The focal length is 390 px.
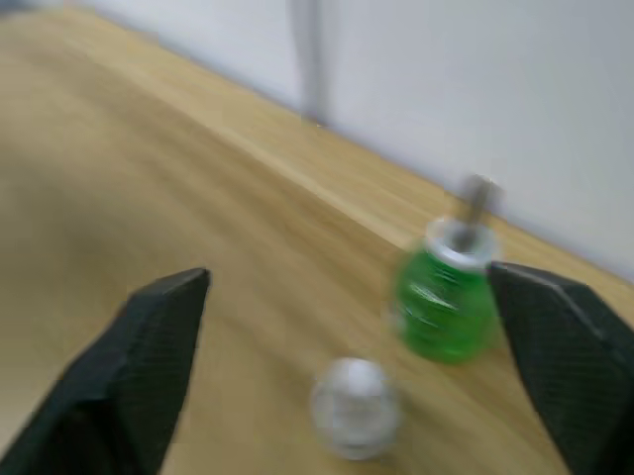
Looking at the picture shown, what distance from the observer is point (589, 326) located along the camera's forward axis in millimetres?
65

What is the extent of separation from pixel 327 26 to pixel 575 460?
35.0 cm

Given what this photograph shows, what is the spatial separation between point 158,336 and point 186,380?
20 mm

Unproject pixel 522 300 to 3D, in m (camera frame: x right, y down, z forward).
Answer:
(0.045, 0.014, 0.084)

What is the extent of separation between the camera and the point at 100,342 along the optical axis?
0.213 ft

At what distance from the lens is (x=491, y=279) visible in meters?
0.104

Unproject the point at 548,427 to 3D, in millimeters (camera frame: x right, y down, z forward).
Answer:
(47, 38, 77)

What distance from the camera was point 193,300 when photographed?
0.093 meters

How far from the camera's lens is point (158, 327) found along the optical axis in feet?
0.231

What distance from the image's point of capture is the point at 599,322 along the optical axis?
0.066 m

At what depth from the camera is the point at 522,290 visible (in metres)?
0.084

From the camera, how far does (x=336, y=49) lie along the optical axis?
1.119 ft

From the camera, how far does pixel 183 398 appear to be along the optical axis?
8.1cm

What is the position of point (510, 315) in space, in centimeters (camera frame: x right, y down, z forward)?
(4.6, 1.8, 9.1)
